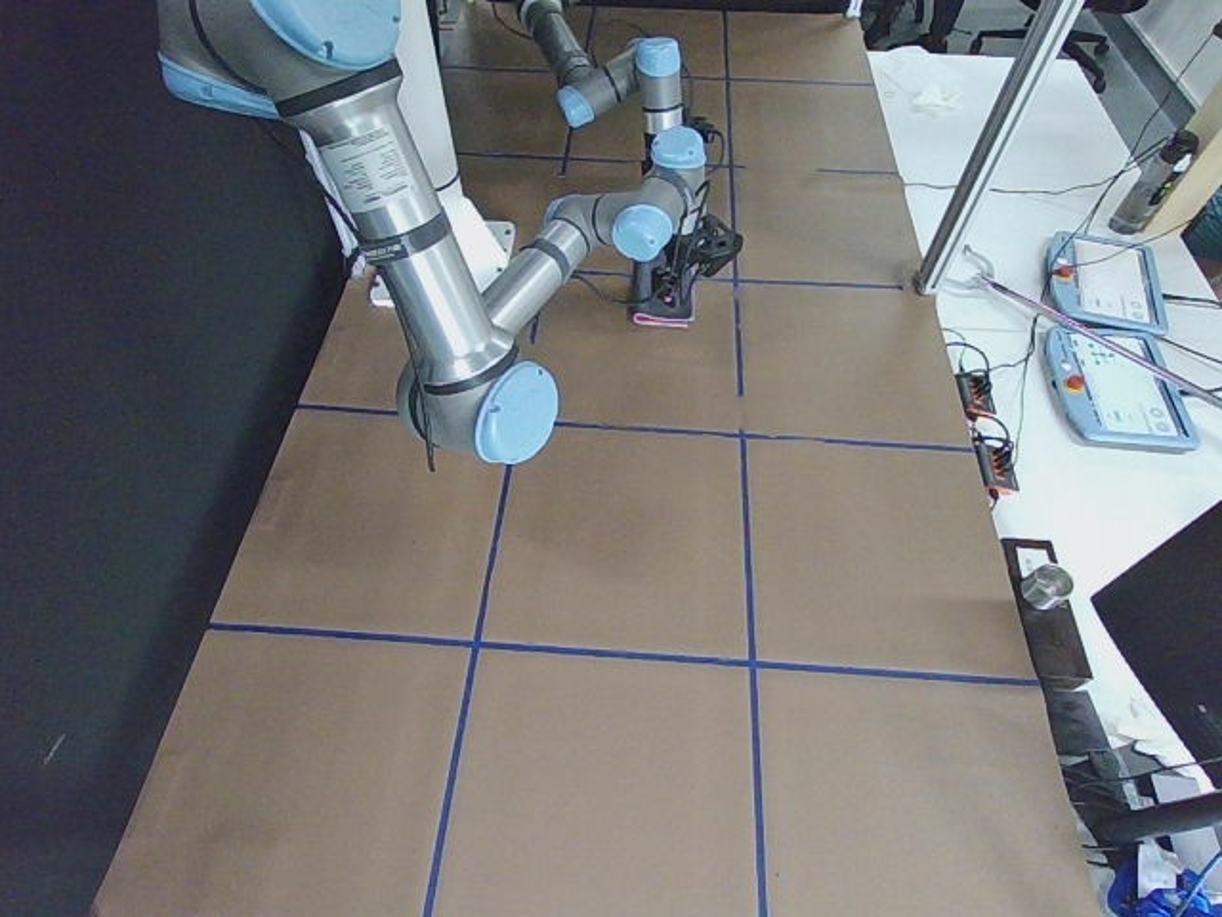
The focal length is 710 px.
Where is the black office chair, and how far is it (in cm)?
(1072, 44), 101.1 cm
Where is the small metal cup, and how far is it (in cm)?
(1045, 587), 108.0 cm
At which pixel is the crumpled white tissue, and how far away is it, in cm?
(930, 102), 203.6 cm
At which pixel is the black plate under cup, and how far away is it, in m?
(1054, 639), 1.064 m
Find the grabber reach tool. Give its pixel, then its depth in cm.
(980, 270), 162.6 cm
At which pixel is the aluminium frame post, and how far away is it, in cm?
(1054, 29), 101.2 cm
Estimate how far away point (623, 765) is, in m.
0.929
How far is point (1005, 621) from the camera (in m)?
1.038
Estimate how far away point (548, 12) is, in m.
1.468
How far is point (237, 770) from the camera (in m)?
0.926
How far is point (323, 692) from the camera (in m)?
0.981
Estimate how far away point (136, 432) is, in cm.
96.9
